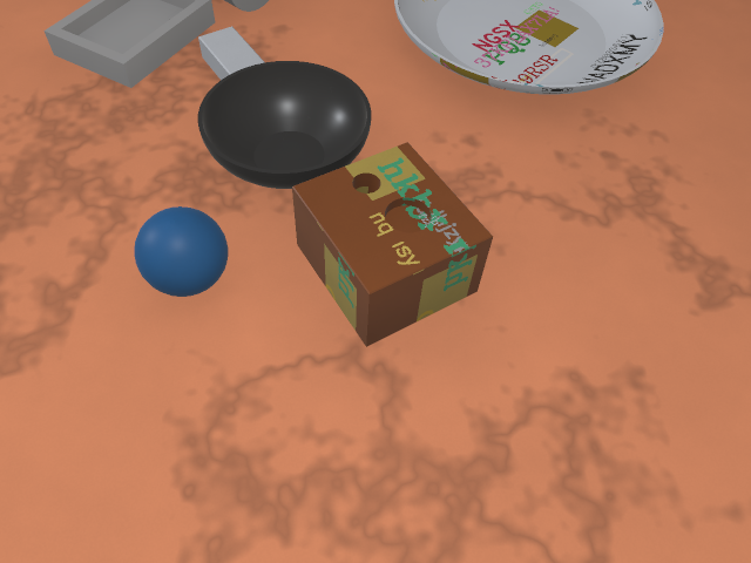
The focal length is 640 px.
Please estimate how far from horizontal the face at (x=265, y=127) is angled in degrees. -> 31
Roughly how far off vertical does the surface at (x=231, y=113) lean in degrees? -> 39
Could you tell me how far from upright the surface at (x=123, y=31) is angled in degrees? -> 90
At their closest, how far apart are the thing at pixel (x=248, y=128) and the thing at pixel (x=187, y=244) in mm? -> 29
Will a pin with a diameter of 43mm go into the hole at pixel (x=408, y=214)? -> no
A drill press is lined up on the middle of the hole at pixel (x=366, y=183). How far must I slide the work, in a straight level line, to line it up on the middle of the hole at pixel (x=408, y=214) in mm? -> 26
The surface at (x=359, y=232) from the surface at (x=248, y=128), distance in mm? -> 123
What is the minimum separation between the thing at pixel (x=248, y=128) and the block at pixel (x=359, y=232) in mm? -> 13
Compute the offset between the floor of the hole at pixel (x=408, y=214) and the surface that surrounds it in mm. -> 5
